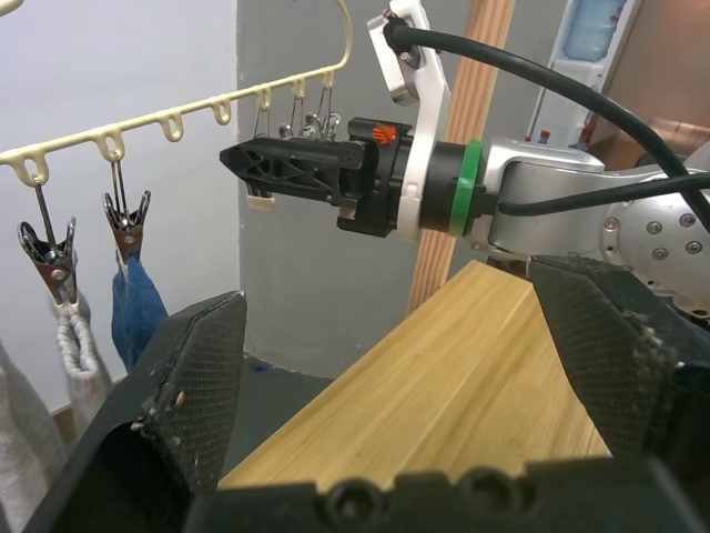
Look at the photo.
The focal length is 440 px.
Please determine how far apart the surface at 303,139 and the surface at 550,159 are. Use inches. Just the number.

4.7

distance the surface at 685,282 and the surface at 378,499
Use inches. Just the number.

7.5

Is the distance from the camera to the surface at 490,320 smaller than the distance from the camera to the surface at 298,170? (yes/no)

no

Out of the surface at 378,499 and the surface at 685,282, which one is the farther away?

surface at 685,282

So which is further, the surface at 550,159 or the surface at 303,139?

surface at 303,139

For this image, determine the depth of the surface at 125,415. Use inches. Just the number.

2.4

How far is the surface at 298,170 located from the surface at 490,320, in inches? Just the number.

14.2

